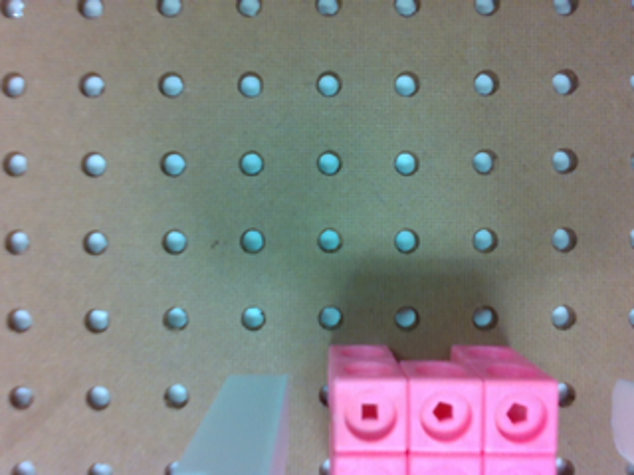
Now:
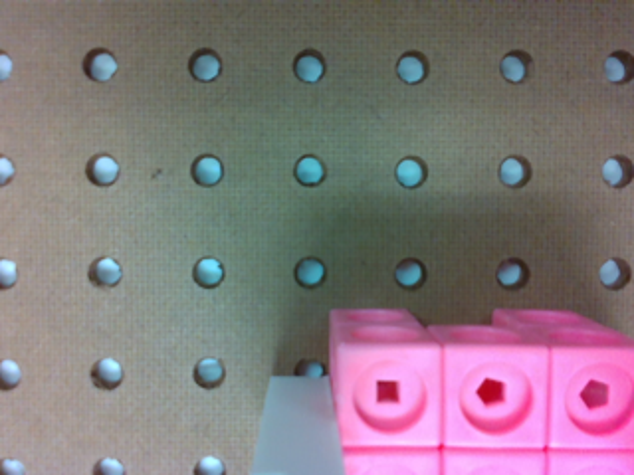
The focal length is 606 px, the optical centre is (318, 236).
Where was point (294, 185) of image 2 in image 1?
[318, 251]
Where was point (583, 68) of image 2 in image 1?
[535, 162]
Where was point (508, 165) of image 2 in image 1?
[480, 235]
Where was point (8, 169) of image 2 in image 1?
[103, 242]
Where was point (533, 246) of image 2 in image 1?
[501, 297]
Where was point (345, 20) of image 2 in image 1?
[356, 129]
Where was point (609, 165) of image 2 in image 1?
[558, 233]
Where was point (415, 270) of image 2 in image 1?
[410, 315]
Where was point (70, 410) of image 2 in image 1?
[148, 425]
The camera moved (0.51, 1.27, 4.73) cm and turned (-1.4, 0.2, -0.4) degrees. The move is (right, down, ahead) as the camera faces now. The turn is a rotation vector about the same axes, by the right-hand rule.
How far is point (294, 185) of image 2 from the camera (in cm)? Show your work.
Match in image 1: (318, 251)
Lens distortion: small
Corrected for the turn = (318, 251) rotated by (1.4, -0.2, 0.4) degrees = (316, 236)
Disparity in y = 236 - 185 = 51 px
Pixels from centre = 236 - 236 = 0 px
Depth = (focal length * move down - pixels from centre * move ahead) / disparity = (606 * 1.27 - 0 * 4.73) / 51 = (769.62 - 0) / 51 = 769.62 / 51 = 15.1 cm
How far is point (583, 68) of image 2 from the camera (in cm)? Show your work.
Match in image 1: (535, 162)
Lens distortion: small
Corrected for the turn = (535, 162) rotated by (1.4, -0.2, 0.4) degrees = (534, 149)
Disparity in y = 149 - 68 = 81 px
Pixels from centre = 149 - 236 = -87 px
Depth = (focal length * move down - pixels from centre * move ahead) / disparity = (606 * 1.27 - (-87) * 4.73) / 81 = (769.62 - (-411.51)) / 81 = 1181.13 / 81 = 14.6 cm
